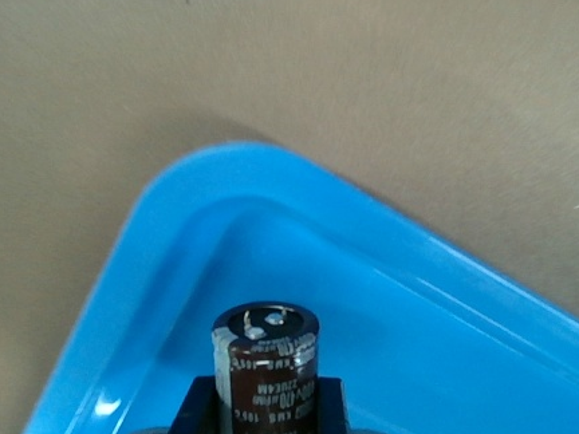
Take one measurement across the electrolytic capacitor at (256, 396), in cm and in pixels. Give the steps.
Physical size ≈ 2.7 cm
Endpoints: (219, 396), (315, 396)
Size in pixels = 315 - 219 = 96 px
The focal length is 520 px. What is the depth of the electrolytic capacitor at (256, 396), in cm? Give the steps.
Depth = focal length · physical size / size in pixels = 520 · 2.7 / 96 = 14.6 cm
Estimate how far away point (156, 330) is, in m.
0.177
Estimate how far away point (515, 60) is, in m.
0.159
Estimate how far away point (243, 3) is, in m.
0.161
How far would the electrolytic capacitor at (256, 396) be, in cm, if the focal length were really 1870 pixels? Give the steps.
Depth = focal length · physical size / size in pixels = 1870 · 2.7 / 96 = 52.6 cm
